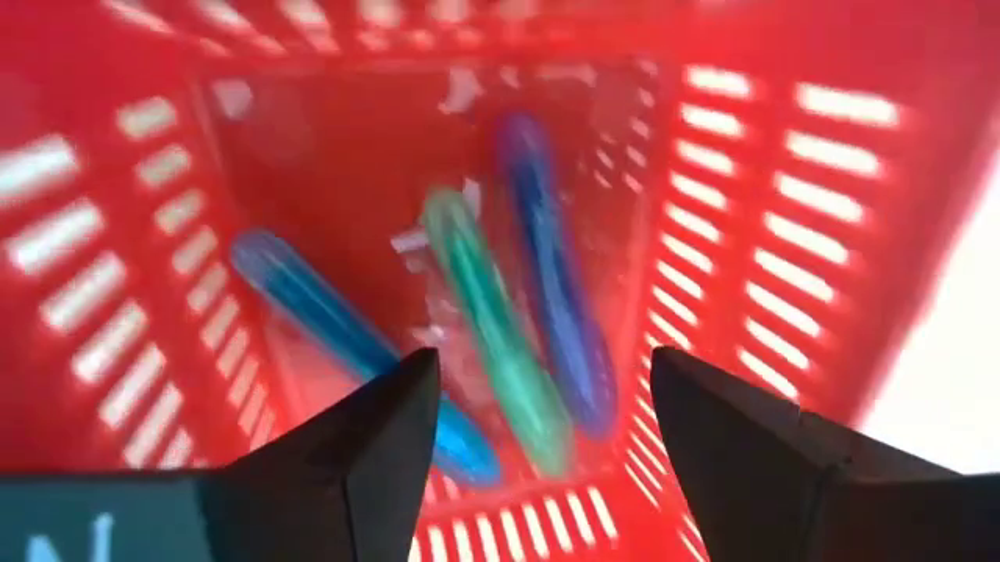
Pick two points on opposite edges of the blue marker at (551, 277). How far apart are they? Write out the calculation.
Actual size ≈ 1.1 cm
Edge pixels: (529, 284), (576, 271)
Size in the image = sqrt((576 - 529)^2 + (284 - 271)^2) = 49 px
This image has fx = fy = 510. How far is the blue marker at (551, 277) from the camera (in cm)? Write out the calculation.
Distance = focal length * actual size / size in the image = 510 * 1.1 / 49 = 11.4 cm
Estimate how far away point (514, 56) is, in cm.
9.0
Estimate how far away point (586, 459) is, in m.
0.150
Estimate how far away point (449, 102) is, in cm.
9.1
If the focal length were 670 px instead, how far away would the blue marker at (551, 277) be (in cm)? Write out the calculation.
Distance = focal length * actual size / size in the image = 670 * 1.1 / 49 = 15.0 cm
